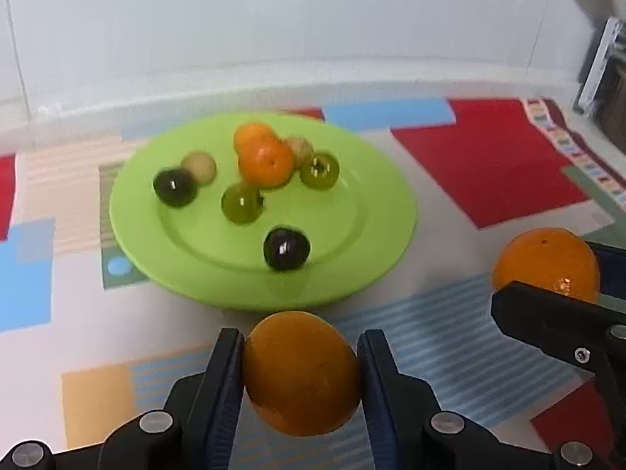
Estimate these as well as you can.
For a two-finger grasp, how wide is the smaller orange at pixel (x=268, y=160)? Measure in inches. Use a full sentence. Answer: Side to side, the width of the smaller orange at pixel (x=268, y=160) is about 1.6 inches.
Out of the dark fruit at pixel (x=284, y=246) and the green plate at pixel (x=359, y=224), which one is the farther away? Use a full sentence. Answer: Of the dark fruit at pixel (x=284, y=246) and the green plate at pixel (x=359, y=224), the one with the larger depth is the green plate.
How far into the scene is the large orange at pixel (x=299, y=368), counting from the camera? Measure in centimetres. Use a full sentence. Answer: The large orange at pixel (x=299, y=368) has a depth from the camera of 10.6 centimetres.
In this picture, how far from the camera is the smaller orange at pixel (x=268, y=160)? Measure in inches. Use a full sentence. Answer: Seen from the camera, the smaller orange at pixel (x=268, y=160) lies at a depth of 12.0 inches.
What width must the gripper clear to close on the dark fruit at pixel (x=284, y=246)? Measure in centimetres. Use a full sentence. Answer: The span of the dark fruit at pixel (x=284, y=246) from edge to edge is 2.7 centimetres.
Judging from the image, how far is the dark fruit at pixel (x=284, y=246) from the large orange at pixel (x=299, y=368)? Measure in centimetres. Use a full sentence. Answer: The dark fruit at pixel (x=284, y=246) and the large orange at pixel (x=299, y=368) are 14.9 centimetres apart.
